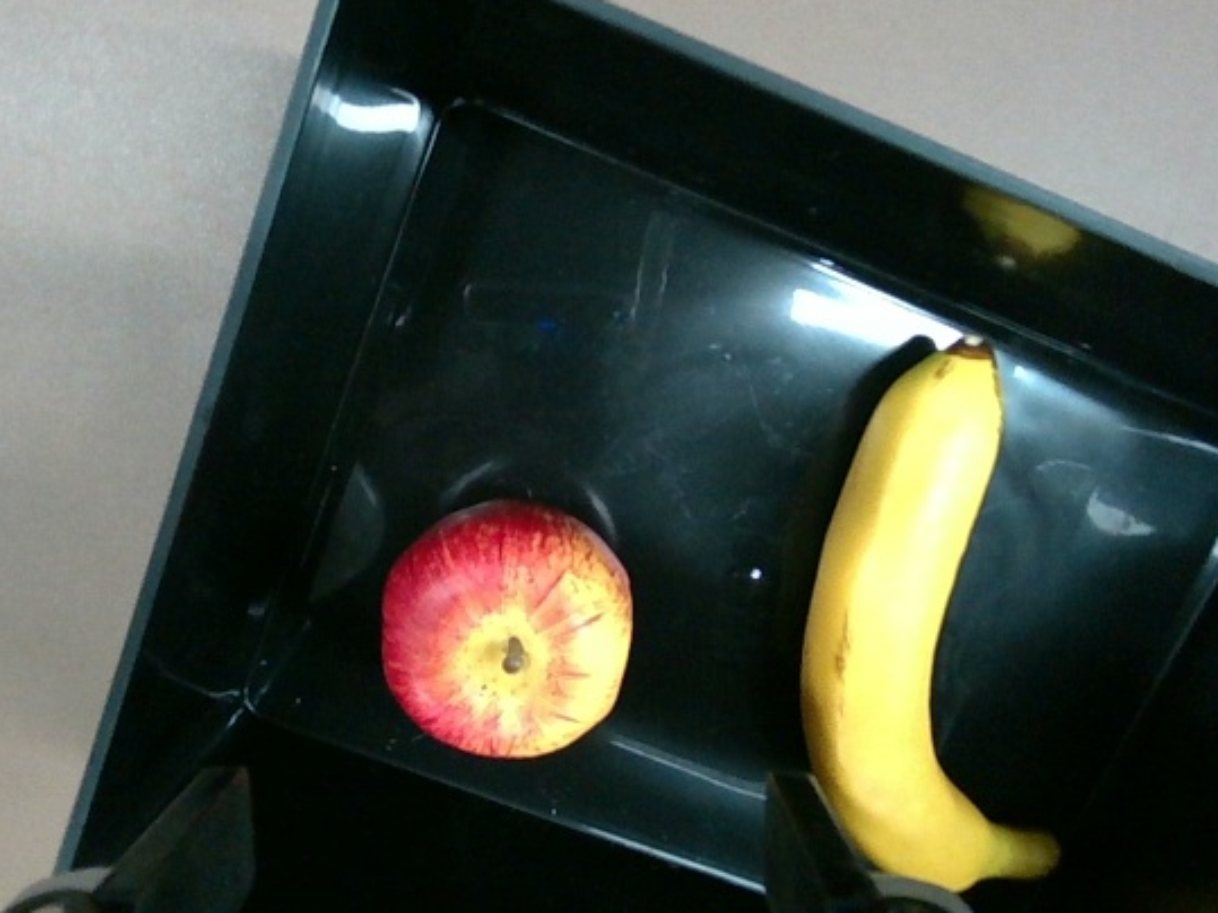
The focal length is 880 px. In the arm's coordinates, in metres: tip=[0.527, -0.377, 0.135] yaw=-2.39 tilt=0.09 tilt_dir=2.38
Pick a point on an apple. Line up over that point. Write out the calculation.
Apple: at (507, 602)
Going straight down, the gripper lands at: (523, 670)
Offset right in the image ≈ -0.003 m
Offset up in the image ≈ 0.020 m
Image right, in the arm's axes = (cos(yaw), sin(yaw)) = (cos(-2.39), sin(-2.39)) = (-0.731, -0.683)
Image up, in the arm's axes = (-sin(yaw), cos(yaw)) = (0.683, -0.731)
Move = offset right × image right + offset up × image up = -0.003 × (-0.731, -0.683) + 0.020 × (0.683, -0.731) = (0.016, -0.013) m
Goal = tip + move = (0.527, -0.377) + (0.016, -0.013) = (0.543, -0.390) m
Distance to move = √(0.016² + (-0.013)²) = 0.021 m
Lined up already (within 0.02 m)? 0.021 ≥ 0.02, so no
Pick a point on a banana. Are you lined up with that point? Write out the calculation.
Banana: at (914, 489)
Going straight down, the gripper lands at: (523, 670)
Offset right in the image ≈ 0.115 m
Offset up in the image ≈ 0.043 m
Image right, in the arm's axes = (cos(yaw), sin(yaw)) = (cos(-2.39), sin(-2.39)) = (-0.731, -0.683)
Image up, in the arm's axes = (-sin(yaw), cos(yaw)) = (0.683, -0.731)
Move = offset right × image right + offset up × image up = 0.115 × (-0.731, -0.683) + 0.043 × (0.683, -0.731) = (-0.055, -0.110) m
Goal = tip + move = (0.527, -0.377) + (-0.055, -0.110) = (0.472, -0.487) m
Distance to move = √((-0.055)² + (-0.110)²) = 0.123 m
Lined up (within 0.02 m)? 0.123 ≥ 0.02, so no
